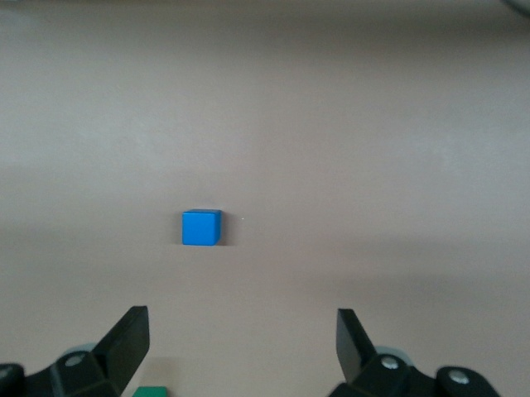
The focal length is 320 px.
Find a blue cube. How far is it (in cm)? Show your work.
Location: (201, 223)
Edges: (201, 209), (201, 245)
Size in pixels = 245 − 209 = 36 px
Actual size ≈ 5.2 cm
Distance from the camera = focal length × actual size / size in pixels = 320 × 5.2 / 36 = 46.2 cm
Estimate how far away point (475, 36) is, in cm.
48.1
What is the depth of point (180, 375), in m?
0.539
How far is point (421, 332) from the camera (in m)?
0.519
